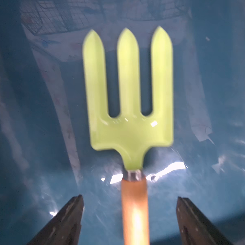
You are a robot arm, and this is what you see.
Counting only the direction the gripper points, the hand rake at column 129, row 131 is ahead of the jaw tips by 4.0 cm.
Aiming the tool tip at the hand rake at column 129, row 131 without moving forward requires 0.1 cm right and 3.0 cm up.
